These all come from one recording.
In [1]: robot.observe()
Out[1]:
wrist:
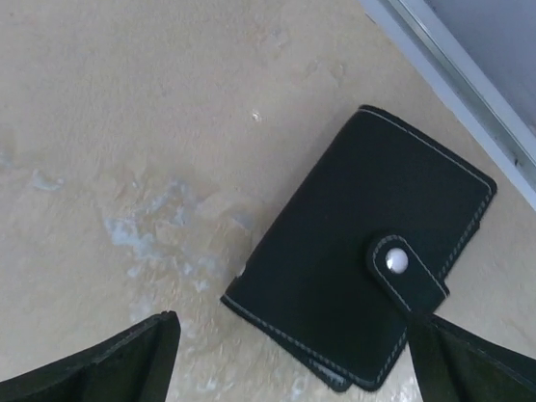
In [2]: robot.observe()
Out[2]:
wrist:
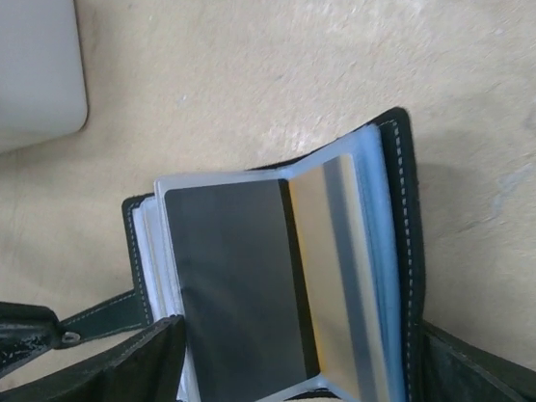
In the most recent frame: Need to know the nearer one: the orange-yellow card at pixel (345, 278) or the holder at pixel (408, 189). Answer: The holder.
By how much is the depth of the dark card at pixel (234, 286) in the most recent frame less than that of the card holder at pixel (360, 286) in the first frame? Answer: 27 mm.
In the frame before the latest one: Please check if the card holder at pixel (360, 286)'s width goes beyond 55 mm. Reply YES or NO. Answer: YES.
